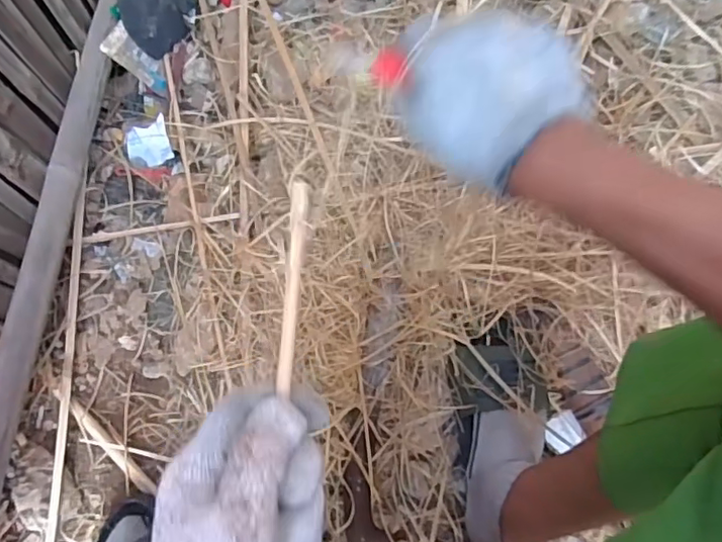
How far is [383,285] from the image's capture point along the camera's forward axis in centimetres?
75.4

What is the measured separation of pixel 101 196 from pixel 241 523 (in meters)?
0.68

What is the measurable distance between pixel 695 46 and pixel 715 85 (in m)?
0.07

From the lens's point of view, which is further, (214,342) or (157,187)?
(157,187)

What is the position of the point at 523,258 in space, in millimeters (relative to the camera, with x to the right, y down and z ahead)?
(203, -16, 727)

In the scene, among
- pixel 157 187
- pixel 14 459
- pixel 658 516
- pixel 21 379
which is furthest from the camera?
pixel 157 187

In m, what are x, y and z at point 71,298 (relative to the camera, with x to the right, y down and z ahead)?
(-0.402, 0.039, 0.766)

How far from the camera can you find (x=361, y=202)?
793mm

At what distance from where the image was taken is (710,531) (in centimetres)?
35.9

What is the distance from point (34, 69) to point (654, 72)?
881 millimetres

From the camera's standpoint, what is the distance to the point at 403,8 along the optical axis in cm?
87.2

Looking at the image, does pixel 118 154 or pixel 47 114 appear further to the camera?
pixel 118 154

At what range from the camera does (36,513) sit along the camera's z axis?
69.3 centimetres

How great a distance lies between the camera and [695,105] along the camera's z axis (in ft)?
2.90

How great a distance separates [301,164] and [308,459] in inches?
21.97

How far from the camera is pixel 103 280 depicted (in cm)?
79.2

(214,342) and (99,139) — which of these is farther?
(99,139)

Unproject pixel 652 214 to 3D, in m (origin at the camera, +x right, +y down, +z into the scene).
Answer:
(0.153, -0.030, 0.307)

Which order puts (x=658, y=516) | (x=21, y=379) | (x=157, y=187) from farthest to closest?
(x=157, y=187)
(x=21, y=379)
(x=658, y=516)

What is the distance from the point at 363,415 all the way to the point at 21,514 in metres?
0.45

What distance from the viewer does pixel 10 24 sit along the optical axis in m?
0.67

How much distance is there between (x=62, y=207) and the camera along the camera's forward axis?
726 millimetres

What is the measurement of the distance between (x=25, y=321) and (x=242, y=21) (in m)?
0.54
